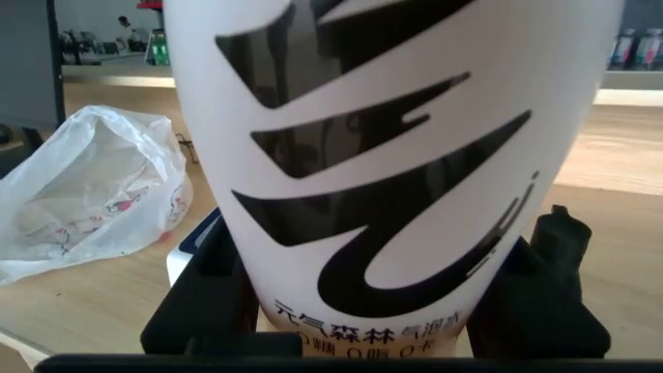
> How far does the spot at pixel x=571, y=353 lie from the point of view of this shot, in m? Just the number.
0.065
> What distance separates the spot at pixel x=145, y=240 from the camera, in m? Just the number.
0.412
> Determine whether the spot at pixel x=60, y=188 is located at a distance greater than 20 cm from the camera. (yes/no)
Yes.
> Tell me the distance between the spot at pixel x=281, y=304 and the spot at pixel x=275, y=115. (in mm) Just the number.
46
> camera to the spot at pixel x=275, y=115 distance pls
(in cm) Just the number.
4.8
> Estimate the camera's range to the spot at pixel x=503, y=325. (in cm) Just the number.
7.4
